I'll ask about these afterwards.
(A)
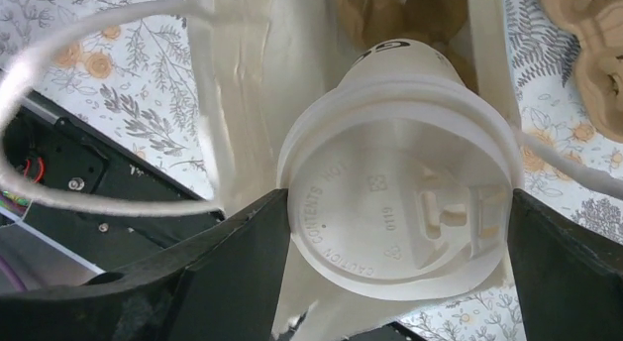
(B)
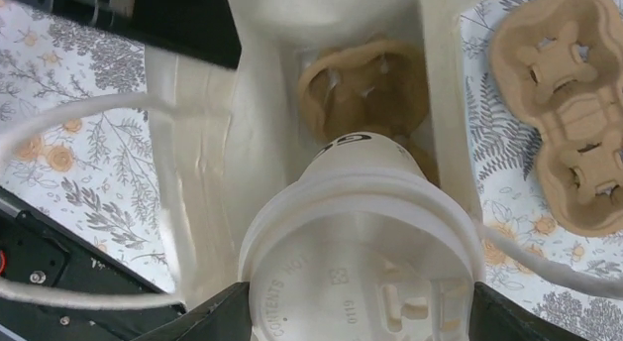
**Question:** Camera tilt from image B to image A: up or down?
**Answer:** down

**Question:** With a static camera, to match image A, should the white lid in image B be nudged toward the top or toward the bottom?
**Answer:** toward the top

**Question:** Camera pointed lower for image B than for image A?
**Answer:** no

